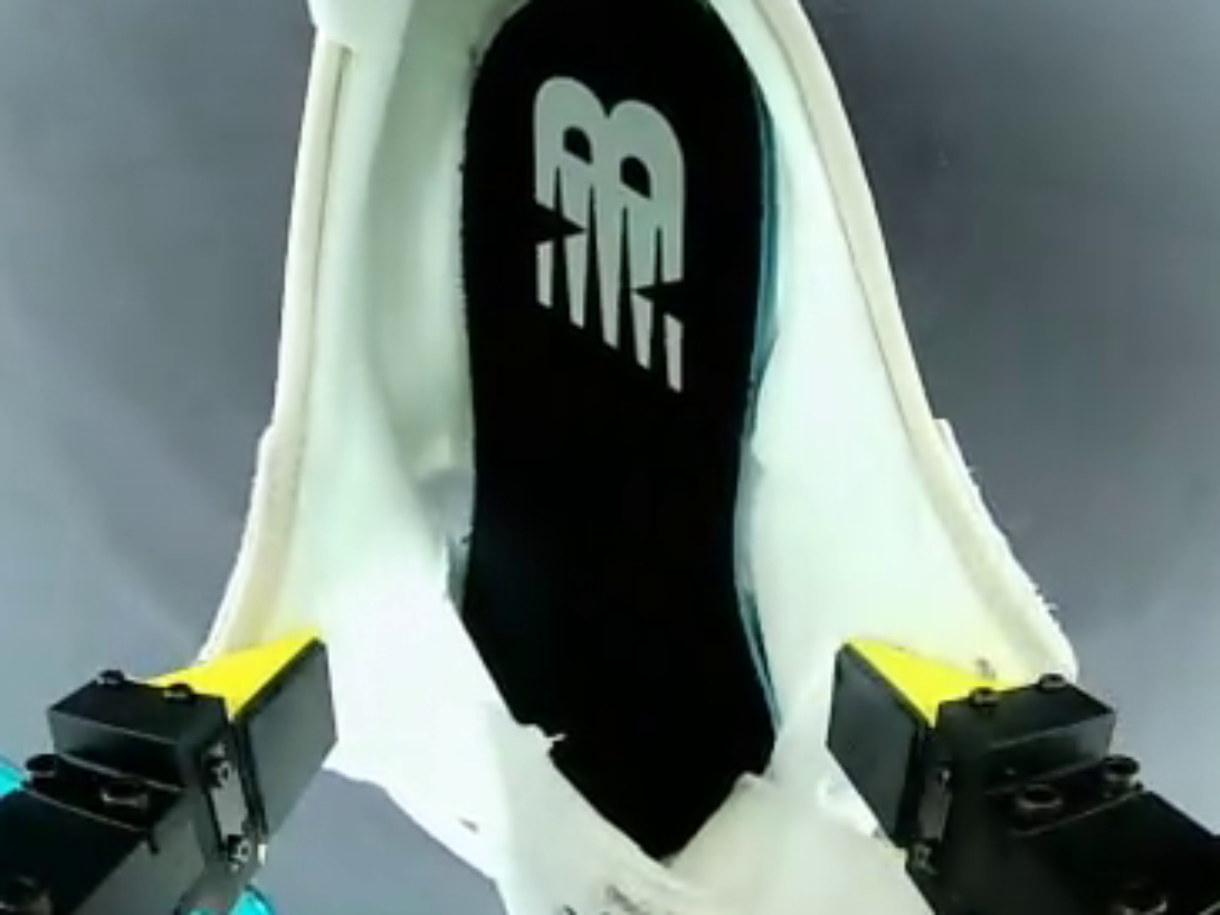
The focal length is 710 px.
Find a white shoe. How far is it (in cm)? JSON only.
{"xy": [594, 289], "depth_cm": 13.8}
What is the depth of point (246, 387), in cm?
19.4
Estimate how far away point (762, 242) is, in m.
0.125
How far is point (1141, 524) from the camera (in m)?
0.174
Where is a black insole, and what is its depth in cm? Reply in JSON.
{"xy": [615, 145], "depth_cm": 12.9}
